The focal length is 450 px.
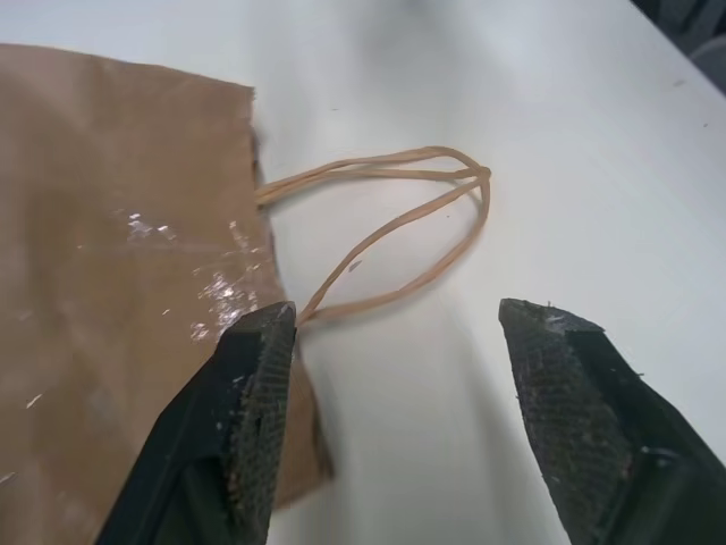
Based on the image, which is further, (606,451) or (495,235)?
(495,235)

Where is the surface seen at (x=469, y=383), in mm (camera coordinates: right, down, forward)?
(35, 36, 147)

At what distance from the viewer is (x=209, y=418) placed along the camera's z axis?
0.063m

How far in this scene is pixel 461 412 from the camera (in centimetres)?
14.3

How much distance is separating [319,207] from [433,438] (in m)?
0.106

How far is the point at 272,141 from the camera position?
0.729 ft

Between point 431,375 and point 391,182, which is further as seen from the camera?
point 391,182

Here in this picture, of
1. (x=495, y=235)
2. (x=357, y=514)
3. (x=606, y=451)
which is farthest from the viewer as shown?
(x=495, y=235)

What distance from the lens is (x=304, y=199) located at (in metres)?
0.199

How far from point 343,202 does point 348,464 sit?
4.13 inches

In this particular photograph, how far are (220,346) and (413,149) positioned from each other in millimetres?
147

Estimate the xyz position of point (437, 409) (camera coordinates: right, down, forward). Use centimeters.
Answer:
(2.4, 4.4, 14.6)

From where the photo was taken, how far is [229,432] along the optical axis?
0.202 ft

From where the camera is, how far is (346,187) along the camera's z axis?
198 millimetres

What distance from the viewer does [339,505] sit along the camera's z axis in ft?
0.452

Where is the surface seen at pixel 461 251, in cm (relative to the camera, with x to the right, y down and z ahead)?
(3.7, -0.9, 16.9)

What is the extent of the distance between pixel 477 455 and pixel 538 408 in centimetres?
5.8

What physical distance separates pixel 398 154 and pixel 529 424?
138 mm

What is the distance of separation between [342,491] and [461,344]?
0.200 feet

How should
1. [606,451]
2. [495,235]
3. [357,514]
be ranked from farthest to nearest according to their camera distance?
[495,235] > [357,514] > [606,451]

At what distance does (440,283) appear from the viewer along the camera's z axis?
166 mm

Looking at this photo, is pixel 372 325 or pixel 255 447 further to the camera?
pixel 372 325

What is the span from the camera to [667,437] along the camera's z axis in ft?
0.197
